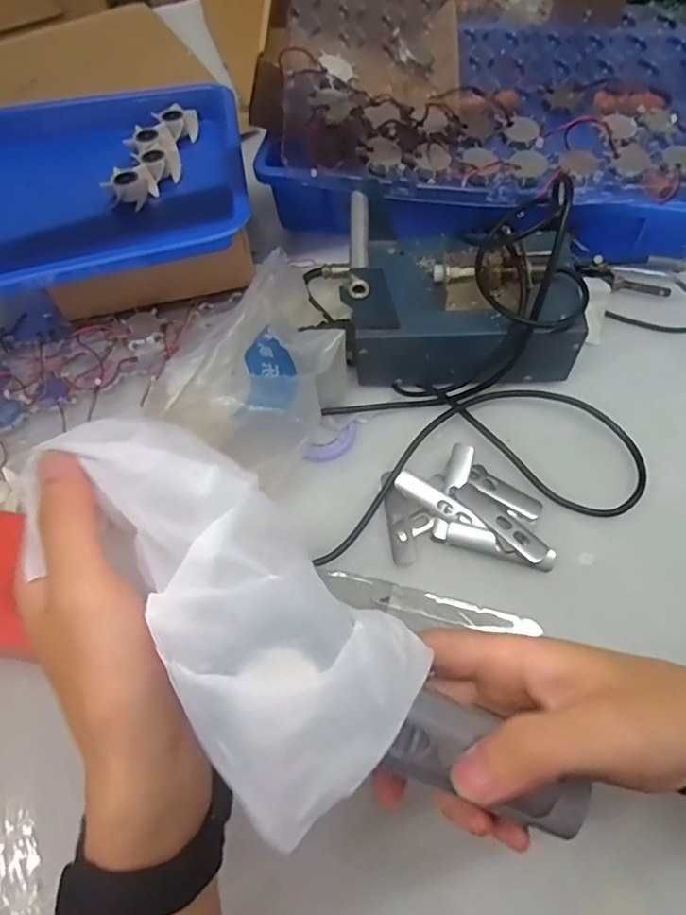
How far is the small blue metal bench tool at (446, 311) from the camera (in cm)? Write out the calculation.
Edges: (339, 292), (588, 294)
True size parallel to the image plane ≈ 20.4 cm
Size in pixels = √((588 − 339)² + (294 − 292)²) = 249 px
Focal length ≈ 570 px
Distance from the camera = focal length × true size / size in pixels = 570 × 20.4 / 249 = 46.7 cm
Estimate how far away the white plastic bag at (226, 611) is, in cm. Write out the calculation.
Edges: (40, 443), (370, 774)
True size parallel to the image plane ≈ 16.8 cm
Size in pixels = √((370 − 40)² + (774 − 443)²) = 467 px
Distance from the camera = focal length × true size / size in pixels = 570 × 16.8 / 467 = 20.5 cm
